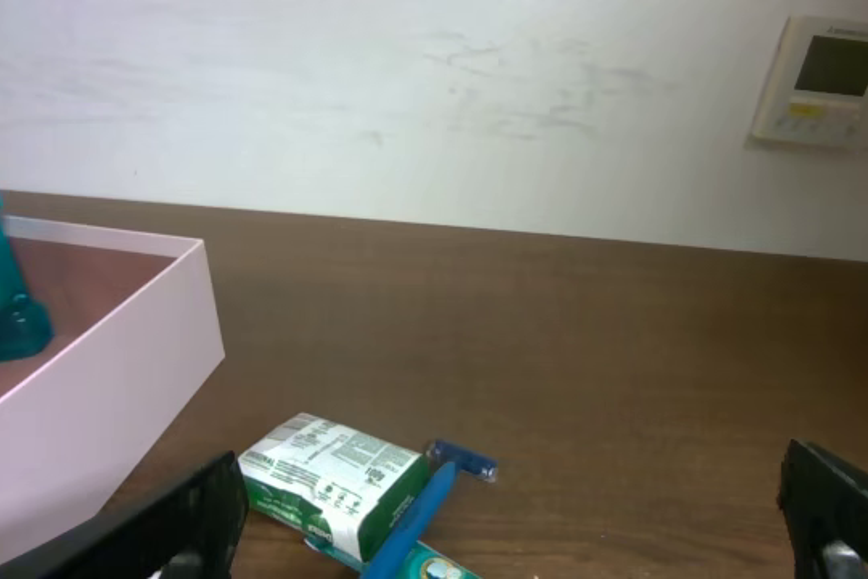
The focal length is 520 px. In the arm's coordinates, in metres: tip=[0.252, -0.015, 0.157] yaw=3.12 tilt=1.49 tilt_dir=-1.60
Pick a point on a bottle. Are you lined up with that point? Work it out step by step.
Bottle: at (18, 327)
Spot straight below the gripper: below the picture
Gap right in the picture ≈ -0.297 m
Gap up in the picture ≈ 0.213 m
Picture right, in the arm's axes = (cos(yaw), sin(yaw)) = (cos(3.12), sin(3.12)) = (-1.000, 0.022)
Picture up, in the arm's axes = (-sin(yaw), cos(yaw)) = (-0.022, -1.000)
Move = gap right × picture right + gap up × picture up = -0.297 × (-1.000, 0.022) + 0.213 × (-0.022, -1.000) = (0.292, -0.220) m
New position = tip + move = (0.252, -0.015) + (0.292, -0.220) = (0.544, -0.235) m
Distance to move = √(0.292² + (-0.220)²) = 0.366 m
Lined up (within 0.02 m)? 0.366 ≥ 0.02, so no
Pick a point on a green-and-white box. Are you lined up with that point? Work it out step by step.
Green-and-white box: at (335, 481)
Spot straight below the gripper: below the picture
Gap right in the picture ≈ -0.062 m
Gap up in the picture ≈ 0.105 m
Picture right, in the arm's axes = (cos(yaw), sin(yaw)) = (cos(3.12), sin(3.12)) = (-1.000, 0.022)
Picture up, in the arm's axes = (-sin(yaw), cos(yaw)) = (-0.022, -1.000)
Move = gap right × picture right + gap up × picture up = -0.062 × (-1.000, 0.022) + 0.105 × (-0.022, -1.000) = (0.060, -0.106) m
New position = tip + move = (0.252, -0.015) + (0.060, -0.106) = (0.312, -0.121) m
Distance to move = √(0.060² + (-0.106)²) = 0.122 m
Lined up (within 0.02 m)? 0.122 ≥ 0.02, so no
